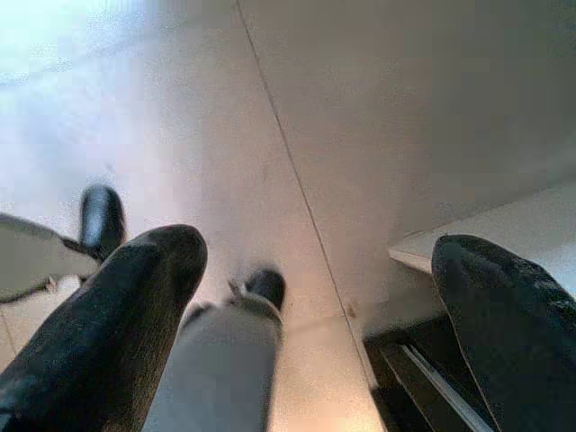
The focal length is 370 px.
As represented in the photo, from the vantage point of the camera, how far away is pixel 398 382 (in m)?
0.564

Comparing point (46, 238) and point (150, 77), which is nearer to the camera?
point (46, 238)

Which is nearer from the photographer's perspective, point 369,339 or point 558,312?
point 558,312

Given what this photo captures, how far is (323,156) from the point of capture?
0.617 metres

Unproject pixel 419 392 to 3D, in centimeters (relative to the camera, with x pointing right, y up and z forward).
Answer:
(16.5, -22.8, 45.7)

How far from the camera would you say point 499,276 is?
0.073 meters

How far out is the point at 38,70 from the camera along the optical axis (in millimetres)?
626

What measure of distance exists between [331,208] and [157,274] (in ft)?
1.825

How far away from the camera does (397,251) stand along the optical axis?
57.6cm

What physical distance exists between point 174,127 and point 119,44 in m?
0.172

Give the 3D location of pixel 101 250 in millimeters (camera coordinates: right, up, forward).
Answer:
(-297, -62, 578)

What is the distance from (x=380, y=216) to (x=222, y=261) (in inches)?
10.97

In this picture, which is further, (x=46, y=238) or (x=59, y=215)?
(x=59, y=215)

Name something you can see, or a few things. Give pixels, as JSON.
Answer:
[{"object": "tiled floor", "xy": [378, 109]}]

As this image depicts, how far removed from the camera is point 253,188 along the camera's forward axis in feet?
2.034

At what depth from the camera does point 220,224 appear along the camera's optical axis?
62.1cm

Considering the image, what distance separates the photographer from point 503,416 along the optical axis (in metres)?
0.074

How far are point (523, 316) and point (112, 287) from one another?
75 mm
